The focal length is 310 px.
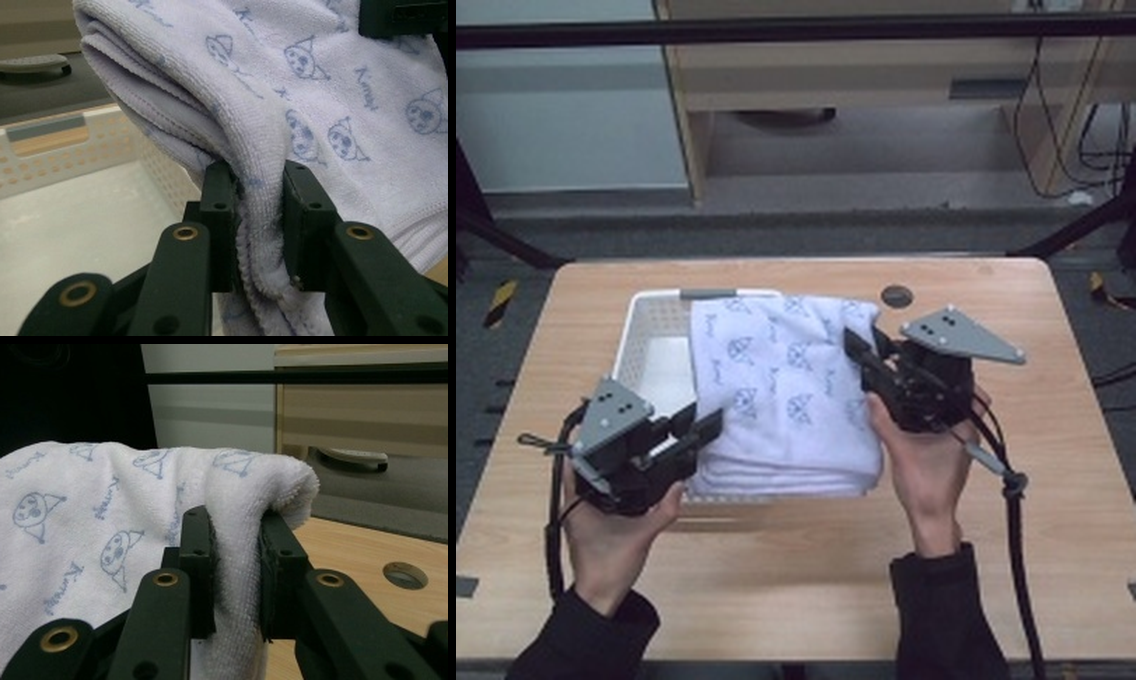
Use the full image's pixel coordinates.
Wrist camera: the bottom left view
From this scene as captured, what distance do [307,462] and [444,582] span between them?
5.472ft

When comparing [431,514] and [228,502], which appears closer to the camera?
[228,502]

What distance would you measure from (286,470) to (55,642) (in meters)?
0.078

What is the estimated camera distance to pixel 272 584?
0.079m

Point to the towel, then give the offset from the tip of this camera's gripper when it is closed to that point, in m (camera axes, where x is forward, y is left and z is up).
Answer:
[235,554], offset (-0.023, -0.003, -0.006)

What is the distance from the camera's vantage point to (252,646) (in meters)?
0.084

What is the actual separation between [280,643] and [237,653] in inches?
11.02

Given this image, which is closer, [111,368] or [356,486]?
[111,368]

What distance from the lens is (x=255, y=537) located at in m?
0.092

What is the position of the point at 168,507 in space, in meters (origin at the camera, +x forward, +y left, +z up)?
(0.117, 0.021, 0.002)

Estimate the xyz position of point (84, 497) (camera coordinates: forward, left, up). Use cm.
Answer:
(14.4, 6.8, 0.7)

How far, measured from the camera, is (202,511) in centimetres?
10.3

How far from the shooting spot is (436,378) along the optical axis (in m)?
0.974

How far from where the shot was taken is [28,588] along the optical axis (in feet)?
0.383

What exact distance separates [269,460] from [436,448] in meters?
1.400

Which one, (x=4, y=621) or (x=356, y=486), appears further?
(x=356, y=486)

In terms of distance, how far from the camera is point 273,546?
0.081 m

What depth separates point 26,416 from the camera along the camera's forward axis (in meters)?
0.963
